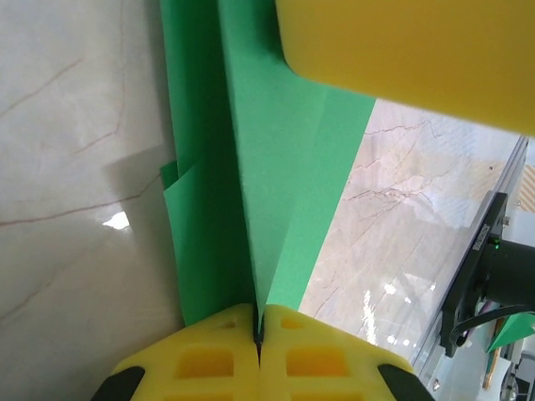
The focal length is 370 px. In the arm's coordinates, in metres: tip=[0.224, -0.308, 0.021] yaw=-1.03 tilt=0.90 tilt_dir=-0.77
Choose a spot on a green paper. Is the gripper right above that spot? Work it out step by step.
Green paper: at (271, 175)
Going straight down, the gripper lands at: (243, 317)
Gap right in the picture ≈ 0.000 m
Gap up in the picture ≈ 0.040 m
Picture right, in the arm's axes = (cos(yaw), sin(yaw)) = (cos(-1.03), sin(-1.03)) = (0.515, -0.857)
Picture up, in the arm's axes = (-sin(yaw), cos(yaw)) = (0.857, 0.515)
Move = gap right · picture right + gap up · picture up = 0.000 · (0.515, -0.857) + 0.040 · (0.857, 0.515) = (0.034, 0.021) m
New position = tip + move = (0.224, -0.308) + (0.034, 0.021) = (0.258, -0.287) m
Distance to move = √(0.034² + 0.021²) = 0.040 m
Lined up (within 0.02 m)? 0.040 ≥ 0.02, so no
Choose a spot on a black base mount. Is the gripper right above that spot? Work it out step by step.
Black base mount: at (502, 280)
Going straight down, the gripper lands at: (243, 317)
Gap right in the picture ≈ 0.315 m
Gap up in the picture ≈ -0.112 m (measured in the arm's xy plane; from this camera angle, the point appears above the landing spot)
Picture right, in the arm's axes = (cos(yaw), sin(yaw)) = (cos(-1.03), sin(-1.03)) = (0.515, -0.857)
Picture up, in the arm's axes = (-sin(yaw), cos(yaw)) = (0.857, 0.515)
Move = gap right · picture right + gap up · picture up = 0.315 · (0.515, -0.857) + (-0.112) · (0.857, 0.515) = (0.066, -0.328) m
New position = tip + move = (0.224, -0.308) + (0.066, -0.328) = (0.290, -0.636) m
Distance to move = √(0.066² + (-0.328)²) = 0.335 m
Lined up (within 0.02 m)? 0.335 ≥ 0.02, so no
